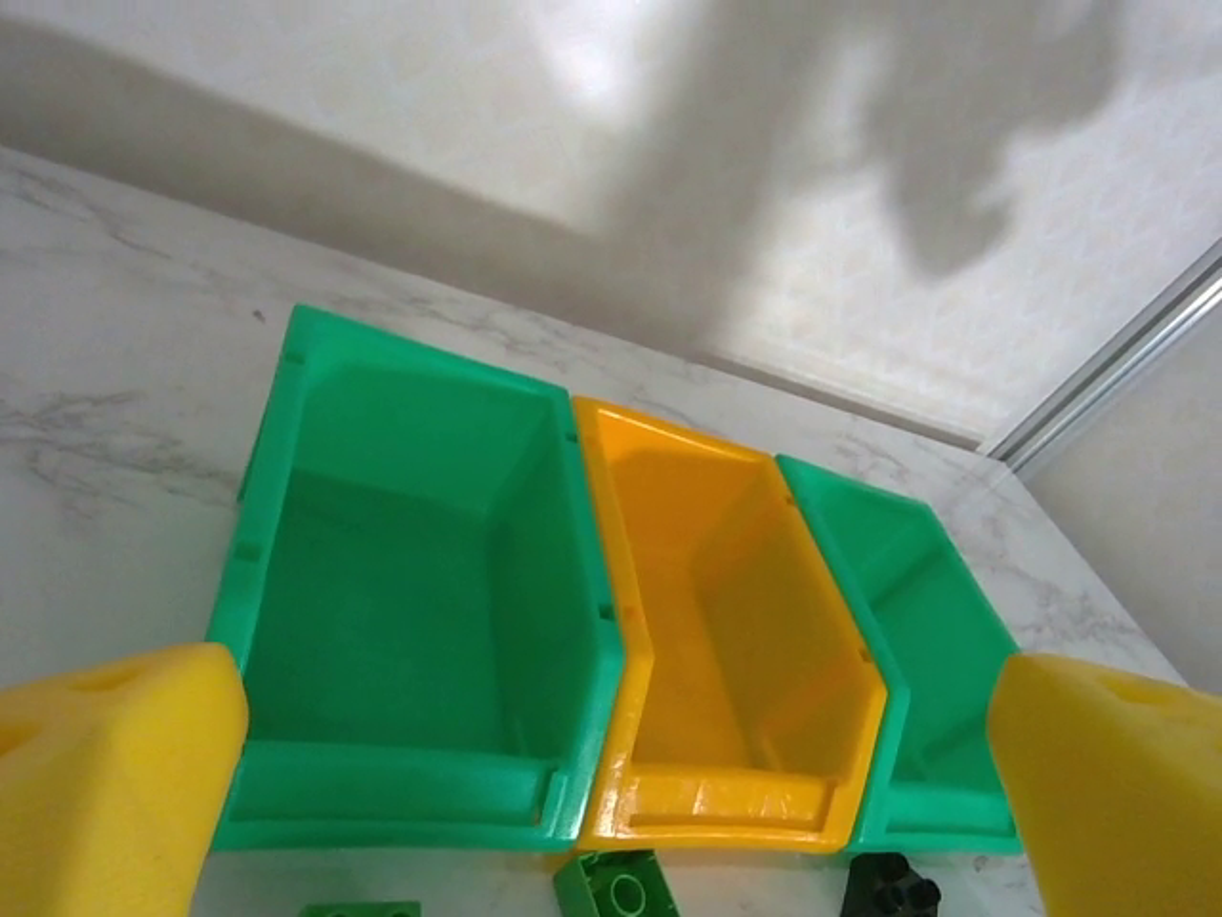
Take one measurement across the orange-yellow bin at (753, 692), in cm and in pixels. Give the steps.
Real size ≈ 18.2 cm
Opposite edges: (729, 444), (732, 845)
Apparent size = √((732 − 729)² + (845 − 444)²) = 401 px
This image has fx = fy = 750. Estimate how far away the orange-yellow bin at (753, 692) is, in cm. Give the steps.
Depth = focal length × real size / apparent size = 750 × 18.2 / 401 = 34.0 cm
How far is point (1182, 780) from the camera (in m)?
0.064
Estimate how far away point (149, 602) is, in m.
0.258
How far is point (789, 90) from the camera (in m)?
0.500
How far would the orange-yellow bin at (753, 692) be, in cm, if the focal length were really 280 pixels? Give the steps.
Depth = focal length × real size / apparent size = 280 × 18.2 / 401 = 12.7 cm
